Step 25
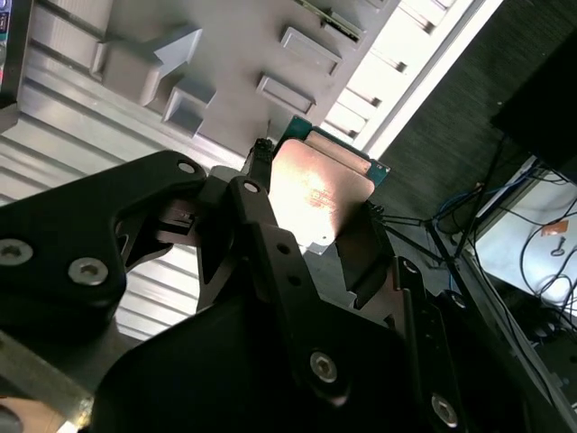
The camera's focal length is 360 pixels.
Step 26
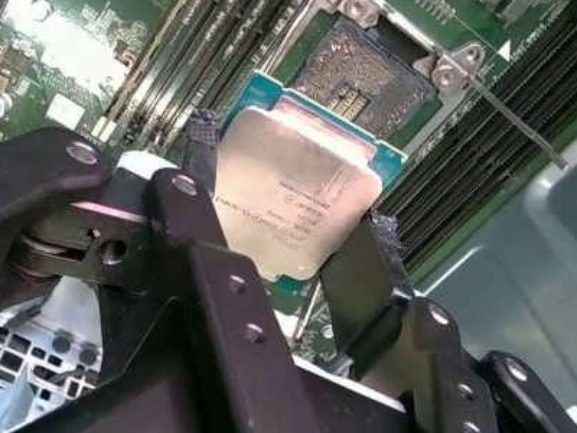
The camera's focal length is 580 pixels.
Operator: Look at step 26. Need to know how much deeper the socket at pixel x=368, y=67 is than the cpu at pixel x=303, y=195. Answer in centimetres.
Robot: 8.6 cm
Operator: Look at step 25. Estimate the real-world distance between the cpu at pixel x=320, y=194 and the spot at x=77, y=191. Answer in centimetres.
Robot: 9.0 cm
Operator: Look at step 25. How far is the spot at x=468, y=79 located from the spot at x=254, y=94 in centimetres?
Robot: 104.1 cm
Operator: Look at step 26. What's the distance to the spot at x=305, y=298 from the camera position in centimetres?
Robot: 29.4 cm
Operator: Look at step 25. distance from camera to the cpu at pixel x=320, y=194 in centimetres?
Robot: 14.6 cm
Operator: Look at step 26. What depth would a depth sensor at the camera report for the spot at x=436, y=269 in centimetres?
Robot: 28.7 cm
